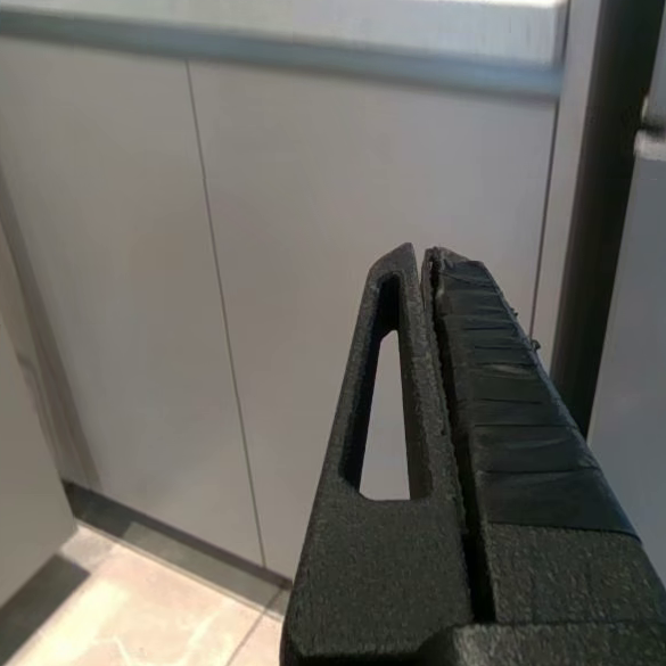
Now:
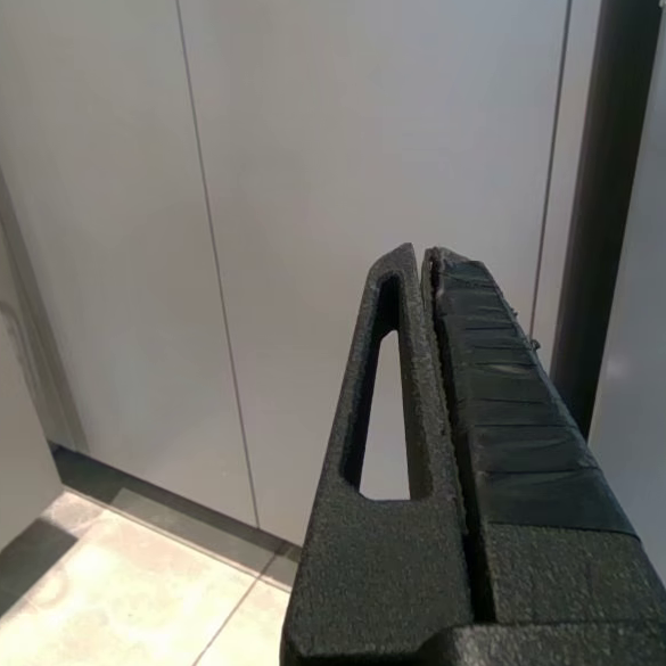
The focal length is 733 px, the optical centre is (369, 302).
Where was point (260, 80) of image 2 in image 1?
[269, 167]
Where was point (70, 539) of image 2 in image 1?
[82, 573]
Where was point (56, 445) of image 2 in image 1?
[68, 482]
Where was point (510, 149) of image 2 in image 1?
[502, 242]
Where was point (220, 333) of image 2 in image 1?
[229, 388]
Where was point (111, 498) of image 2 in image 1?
[122, 532]
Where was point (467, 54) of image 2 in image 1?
[462, 156]
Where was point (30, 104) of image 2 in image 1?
[49, 174]
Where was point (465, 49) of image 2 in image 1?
[460, 152]
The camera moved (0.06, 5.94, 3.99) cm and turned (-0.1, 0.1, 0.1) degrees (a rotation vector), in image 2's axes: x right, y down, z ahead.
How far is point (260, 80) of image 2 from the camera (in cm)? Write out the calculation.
In image 1: (269, 167)
Lens distortion: small
With the camera's turn undone = (269, 167) rotated by (0.1, -0.1, -0.1) degrees = (267, 166)
Parallax in y = 166 - 80 = 86 px
Pixels from centre = 166 - 302 = -136 px
Depth = (focal length * move down - pixels from centre * move ahead) / parallax = (733 * 5.94 - (-136) * 3.99) / 86 = (4354.02 - (-542.64)) / 86 = 4896.66 / 86 = 56.9 cm
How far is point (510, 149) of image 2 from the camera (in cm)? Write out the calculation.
In image 1: (502, 242)
Lens distortion: small
With the camera's turn undone = (502, 242) rotated by (0.1, -0.1, -0.1) degrees = (501, 241)
Parallax in y = 241 - 149 = 92 px
Pixels from centre = 241 - 302 = -61 px
Depth = (focal length * move down - pixels from centre * move ahead) / parallax = (733 * 5.94 - (-61) * 3.99) / 92 = (4354.02 - (-243.39)) / 92 = 4597.41 / 92 = 50.0 cm
